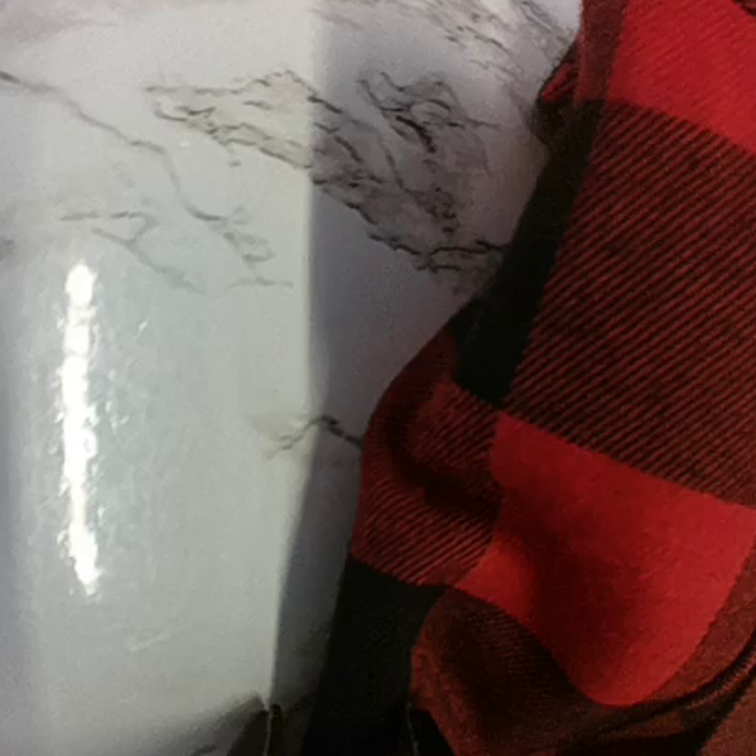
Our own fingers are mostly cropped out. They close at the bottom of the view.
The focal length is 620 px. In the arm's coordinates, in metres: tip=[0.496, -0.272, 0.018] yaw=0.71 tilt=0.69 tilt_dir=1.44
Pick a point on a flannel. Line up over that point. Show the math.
Flannel: pixel (627, 568)
Spot straight below the gripper: (340, 737)
Error right in the picture ≈ 0.015 m
Error up in the picture ≈ 0.034 m
Picture right, in the arm's axes = (cos(yaw), sin(yaw)) = (cos(0.71), sin(0.71)) = (0.758, 0.652)
Picture up, in the arm's axes = (-sin(yaw), cos(yaw)) = (-0.652, 0.758)
Move = error right × picture right + error up × picture up = 0.015 × (0.758, 0.652) + 0.034 × (-0.652, 0.758) = (-0.011, 0.036) m
Target = tip + move = (0.496, -0.272) + (-0.011, 0.036) = (0.485, -0.236) m
Distance to move = √((-0.011)² + 0.036²) = 0.038 m
Lined up before the move (within 0.02 m)? 0.038 ≥ 0.02, so no
